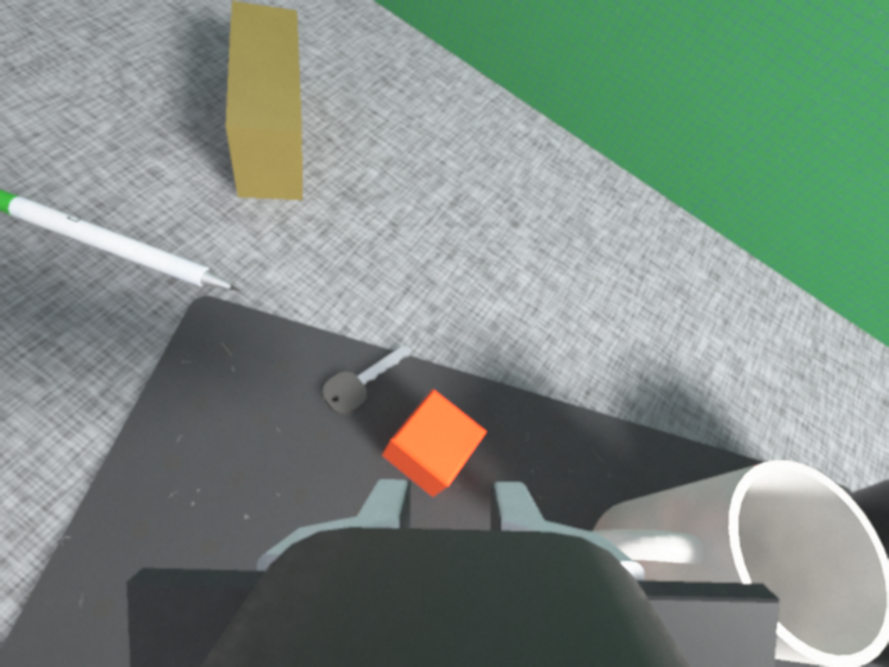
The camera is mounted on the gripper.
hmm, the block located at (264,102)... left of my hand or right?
left
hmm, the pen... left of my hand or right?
left
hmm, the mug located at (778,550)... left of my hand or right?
right
